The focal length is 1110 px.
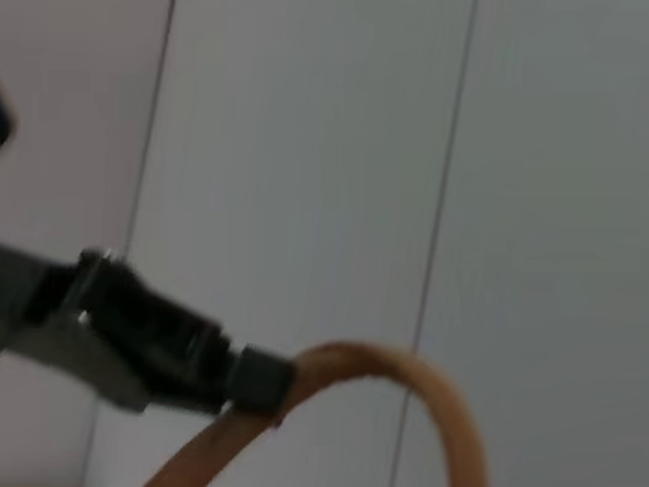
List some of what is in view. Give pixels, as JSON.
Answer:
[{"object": "strap", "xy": [388, 375]}]

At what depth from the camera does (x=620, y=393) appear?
1.798 feet

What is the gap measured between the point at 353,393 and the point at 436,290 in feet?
0.305

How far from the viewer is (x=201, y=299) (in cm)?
87.2

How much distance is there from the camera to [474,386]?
0.628 m

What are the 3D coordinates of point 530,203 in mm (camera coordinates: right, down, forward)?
(113, -22, 609)

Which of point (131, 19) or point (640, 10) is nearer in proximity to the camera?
point (640, 10)

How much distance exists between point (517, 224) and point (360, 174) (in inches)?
5.79

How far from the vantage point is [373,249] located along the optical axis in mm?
711

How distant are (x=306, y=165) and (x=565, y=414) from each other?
0.937ft

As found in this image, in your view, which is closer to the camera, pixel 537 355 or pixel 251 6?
pixel 537 355

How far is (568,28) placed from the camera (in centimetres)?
60.0

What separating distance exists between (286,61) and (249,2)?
77 millimetres

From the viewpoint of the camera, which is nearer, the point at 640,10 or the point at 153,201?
the point at 640,10

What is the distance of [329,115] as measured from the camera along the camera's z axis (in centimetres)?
76.6

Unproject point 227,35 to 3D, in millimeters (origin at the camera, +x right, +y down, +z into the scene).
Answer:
(-76, -164, 882)

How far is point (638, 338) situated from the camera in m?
0.543

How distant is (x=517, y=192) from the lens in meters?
0.618
